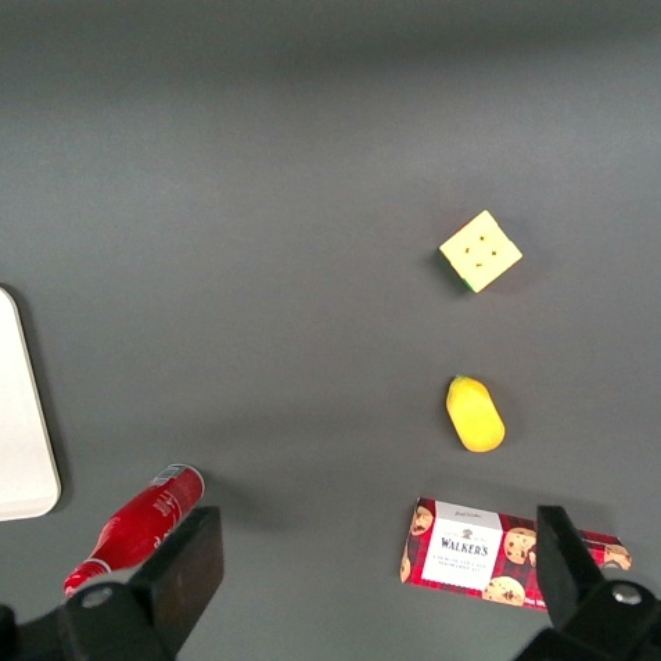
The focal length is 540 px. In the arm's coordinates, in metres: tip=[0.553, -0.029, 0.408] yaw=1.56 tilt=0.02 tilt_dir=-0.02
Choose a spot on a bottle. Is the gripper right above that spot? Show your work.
Bottle: pixel (139, 531)
Spot straight below the gripper: (399, 323)
Gap right in the picture ≈ -0.241 m
Gap up in the picture ≈ -0.174 m
Picture right, in the arm's axes = (cos(yaw), sin(yaw)) = (cos(1.56), sin(1.56)) = (0.011, 1.000)
Picture up, in the arm's axes = (-sin(yaw), cos(yaw)) = (-1.000, 0.011)
Move = gap right × picture right + gap up × picture up = -0.241 × (0.011, 1.000) + (-0.174) × (-1.000, 0.011) = (0.171, -0.243) m
Goal = tip + move = (0.553, -0.029) + (0.171, -0.243) = (0.724, -0.272) m
Length of the move = √(0.171² + (-0.243)²) = 0.297 m
Lined up (within 0.02 m)? 0.297 ≥ 0.02, so no
